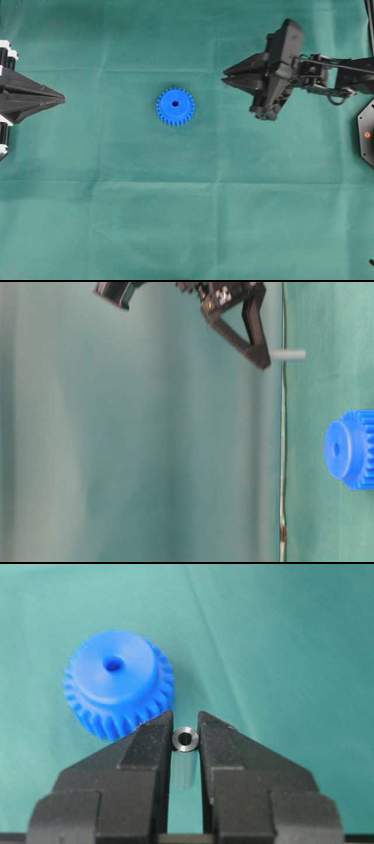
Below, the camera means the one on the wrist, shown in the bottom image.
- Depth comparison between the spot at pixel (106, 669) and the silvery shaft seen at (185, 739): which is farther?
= spot at pixel (106, 669)
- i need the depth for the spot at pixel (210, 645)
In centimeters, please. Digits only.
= 32.3
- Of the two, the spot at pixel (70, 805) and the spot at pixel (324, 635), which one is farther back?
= spot at pixel (324, 635)
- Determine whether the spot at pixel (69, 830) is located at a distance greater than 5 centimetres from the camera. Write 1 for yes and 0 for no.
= 1
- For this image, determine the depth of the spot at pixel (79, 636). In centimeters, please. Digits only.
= 33.0
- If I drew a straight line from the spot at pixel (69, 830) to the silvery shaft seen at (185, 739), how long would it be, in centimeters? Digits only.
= 7.2
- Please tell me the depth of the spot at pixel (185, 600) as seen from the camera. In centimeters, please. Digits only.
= 34.8
